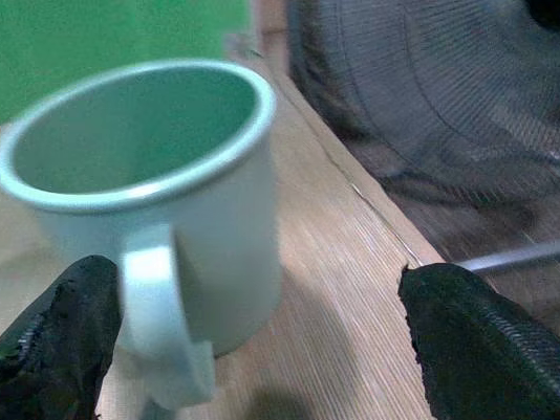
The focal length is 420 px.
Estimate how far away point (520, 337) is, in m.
0.07
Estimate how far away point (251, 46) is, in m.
0.33
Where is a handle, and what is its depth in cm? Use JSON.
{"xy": [176, 366], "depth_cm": 9.7}
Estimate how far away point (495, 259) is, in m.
0.49
